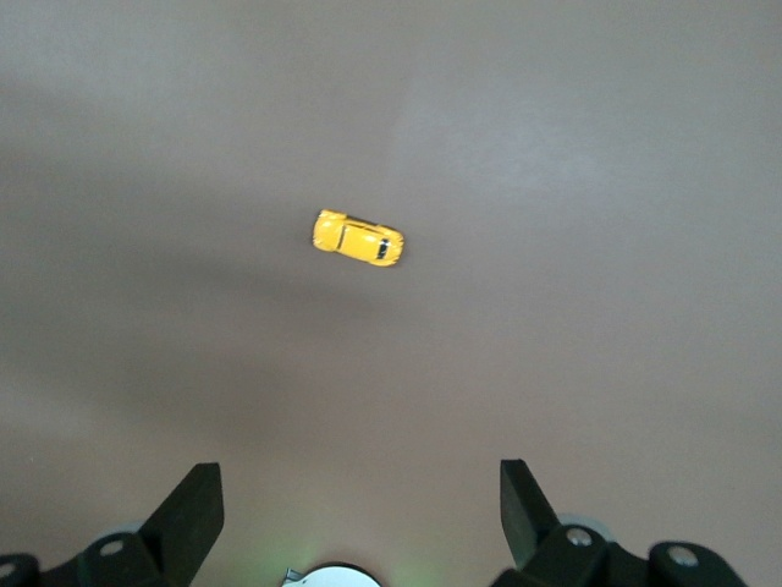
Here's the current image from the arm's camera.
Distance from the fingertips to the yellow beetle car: 0.392 m.
